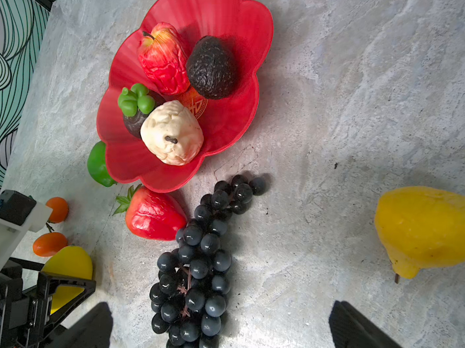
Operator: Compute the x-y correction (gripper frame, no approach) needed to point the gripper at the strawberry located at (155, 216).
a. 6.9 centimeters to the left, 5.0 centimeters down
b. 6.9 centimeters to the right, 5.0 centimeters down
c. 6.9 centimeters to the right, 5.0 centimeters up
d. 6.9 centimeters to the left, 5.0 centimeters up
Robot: a.
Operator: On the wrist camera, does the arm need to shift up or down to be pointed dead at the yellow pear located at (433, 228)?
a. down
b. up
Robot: b.
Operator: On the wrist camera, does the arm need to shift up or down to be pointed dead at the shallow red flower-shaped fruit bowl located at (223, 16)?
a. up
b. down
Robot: a.
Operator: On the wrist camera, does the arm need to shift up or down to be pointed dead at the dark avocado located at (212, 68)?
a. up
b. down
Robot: a.
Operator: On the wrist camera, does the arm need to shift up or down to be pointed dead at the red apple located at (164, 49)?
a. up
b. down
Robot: a.
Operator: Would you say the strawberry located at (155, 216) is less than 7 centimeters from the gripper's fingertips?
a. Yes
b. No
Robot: b.
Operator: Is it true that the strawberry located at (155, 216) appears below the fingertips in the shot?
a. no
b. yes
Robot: a.
